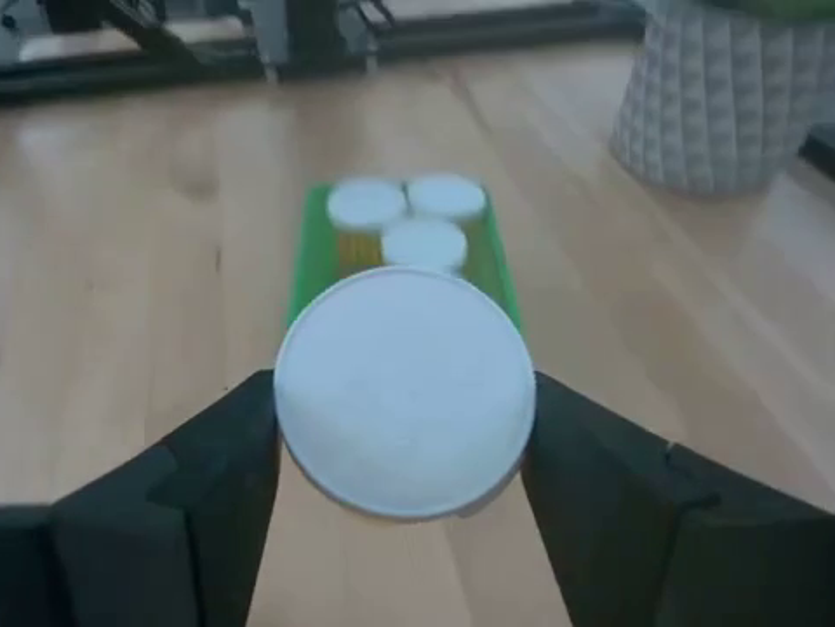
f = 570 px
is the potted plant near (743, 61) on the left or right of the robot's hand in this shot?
right
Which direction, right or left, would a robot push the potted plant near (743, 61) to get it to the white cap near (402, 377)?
left
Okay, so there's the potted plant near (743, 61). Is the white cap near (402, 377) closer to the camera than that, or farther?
closer
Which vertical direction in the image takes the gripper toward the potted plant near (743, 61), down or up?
up
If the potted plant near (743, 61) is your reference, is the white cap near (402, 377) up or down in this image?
down
